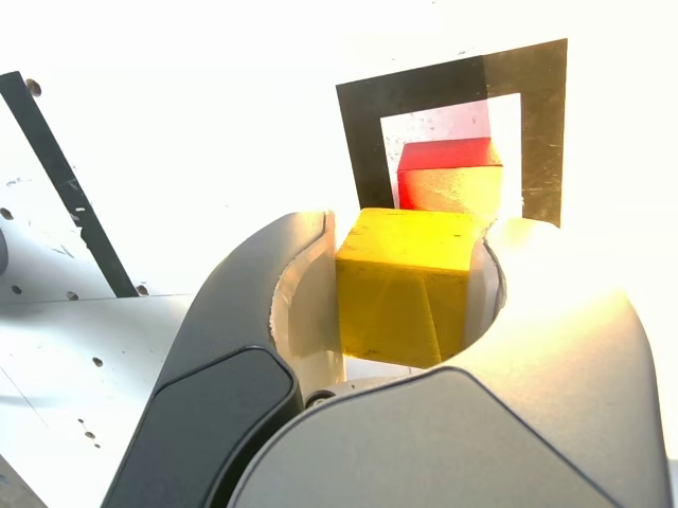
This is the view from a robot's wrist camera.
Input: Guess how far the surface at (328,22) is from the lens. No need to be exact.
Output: about 18 centimeters
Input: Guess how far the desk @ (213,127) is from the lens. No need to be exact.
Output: about 22 centimeters
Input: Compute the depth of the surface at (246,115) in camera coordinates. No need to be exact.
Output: about 21 centimeters
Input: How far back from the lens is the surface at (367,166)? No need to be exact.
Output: about 21 centimeters
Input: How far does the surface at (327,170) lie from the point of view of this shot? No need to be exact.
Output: about 21 centimeters
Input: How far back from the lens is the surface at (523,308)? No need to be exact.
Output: about 7 centimeters
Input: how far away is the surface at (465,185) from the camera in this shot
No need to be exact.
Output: about 16 centimeters
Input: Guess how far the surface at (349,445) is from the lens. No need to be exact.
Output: about 5 centimeters
